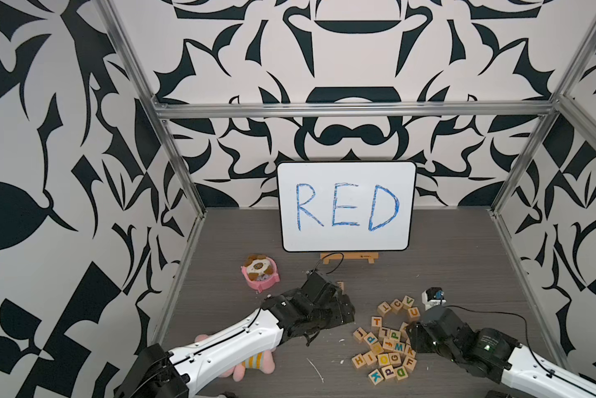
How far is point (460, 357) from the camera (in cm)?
58.1
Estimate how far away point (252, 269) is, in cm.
96.3
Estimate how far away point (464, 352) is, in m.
0.588
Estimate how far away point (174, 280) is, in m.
1.086
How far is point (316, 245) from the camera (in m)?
1.022
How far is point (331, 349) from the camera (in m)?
0.884
